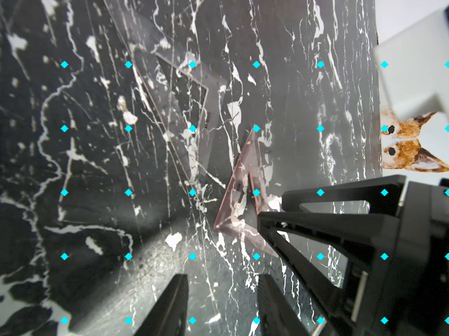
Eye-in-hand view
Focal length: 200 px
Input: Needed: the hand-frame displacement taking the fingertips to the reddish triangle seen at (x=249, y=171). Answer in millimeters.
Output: Right 22 mm / up 13 mm / forward 90 mm.
